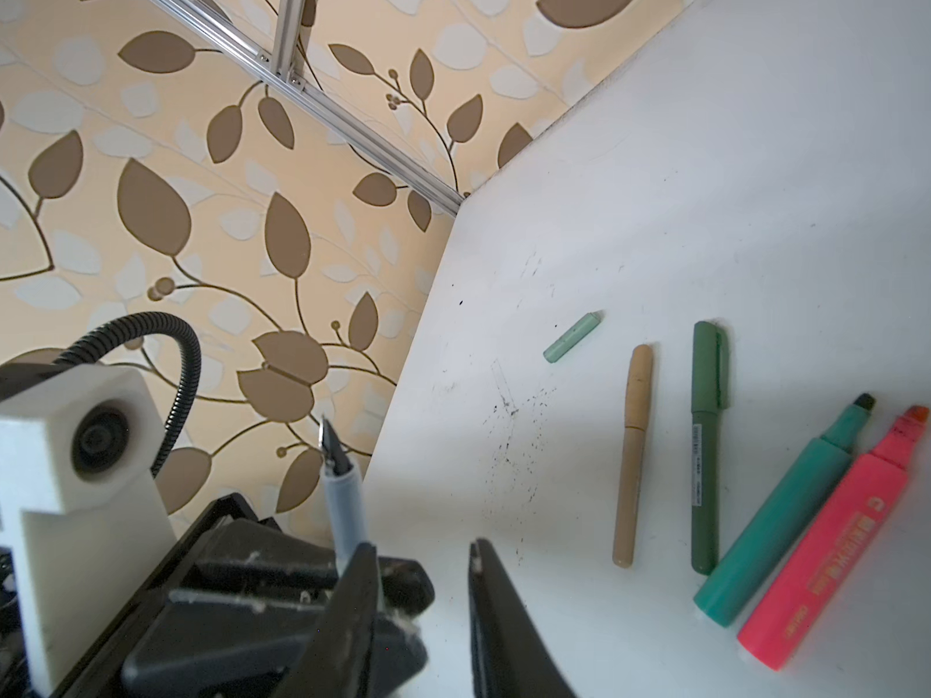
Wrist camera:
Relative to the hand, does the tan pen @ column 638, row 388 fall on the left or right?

right

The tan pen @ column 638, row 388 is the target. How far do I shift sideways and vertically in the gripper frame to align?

right by 6.0 inches, down by 2.4 inches

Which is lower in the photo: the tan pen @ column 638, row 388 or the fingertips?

the fingertips

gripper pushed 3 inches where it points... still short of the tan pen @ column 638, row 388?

yes

